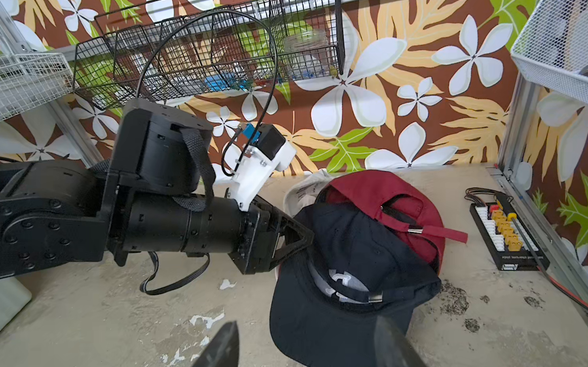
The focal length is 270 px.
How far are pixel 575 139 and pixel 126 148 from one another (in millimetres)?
652

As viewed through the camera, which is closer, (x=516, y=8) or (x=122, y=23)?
(x=516, y=8)

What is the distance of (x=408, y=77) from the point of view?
0.59 meters

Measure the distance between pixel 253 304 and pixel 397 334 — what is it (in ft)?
1.40

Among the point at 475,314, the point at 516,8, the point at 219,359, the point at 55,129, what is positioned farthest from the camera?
the point at 55,129

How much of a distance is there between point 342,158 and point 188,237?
54.8cm

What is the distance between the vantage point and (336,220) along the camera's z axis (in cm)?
41.2

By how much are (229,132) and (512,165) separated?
73.1 centimetres

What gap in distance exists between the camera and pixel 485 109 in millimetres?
593

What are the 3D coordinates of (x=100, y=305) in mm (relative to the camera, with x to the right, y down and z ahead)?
(-380, 224, 541)

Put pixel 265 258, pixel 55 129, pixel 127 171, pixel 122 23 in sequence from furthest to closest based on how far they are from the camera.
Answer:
1. pixel 55 129
2. pixel 122 23
3. pixel 265 258
4. pixel 127 171

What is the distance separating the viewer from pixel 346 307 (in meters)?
0.36

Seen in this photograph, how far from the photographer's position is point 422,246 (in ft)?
1.35

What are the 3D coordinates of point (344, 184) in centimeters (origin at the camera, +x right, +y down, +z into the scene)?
(8.0, 0.1, 40.9)

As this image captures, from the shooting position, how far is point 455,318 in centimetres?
37.5

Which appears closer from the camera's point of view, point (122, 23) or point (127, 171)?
point (127, 171)

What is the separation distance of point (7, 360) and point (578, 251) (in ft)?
3.34

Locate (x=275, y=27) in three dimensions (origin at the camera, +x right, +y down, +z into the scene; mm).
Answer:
(-39, -313, 579)

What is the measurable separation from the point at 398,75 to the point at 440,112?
0.13 m

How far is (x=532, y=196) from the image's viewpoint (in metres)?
0.57

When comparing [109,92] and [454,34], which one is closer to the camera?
[454,34]

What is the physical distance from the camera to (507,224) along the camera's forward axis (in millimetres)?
450

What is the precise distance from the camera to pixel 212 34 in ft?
1.96
